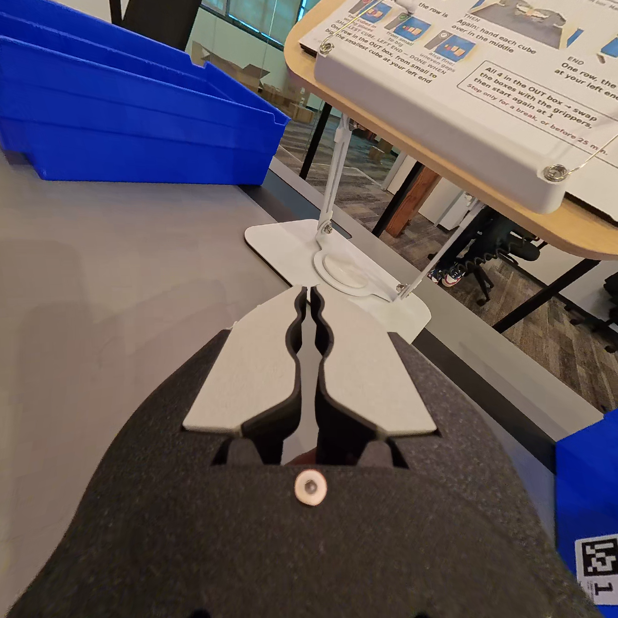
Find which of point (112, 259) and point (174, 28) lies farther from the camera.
point (174, 28)
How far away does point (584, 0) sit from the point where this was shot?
7.6 in
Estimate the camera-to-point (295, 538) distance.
1.7 in
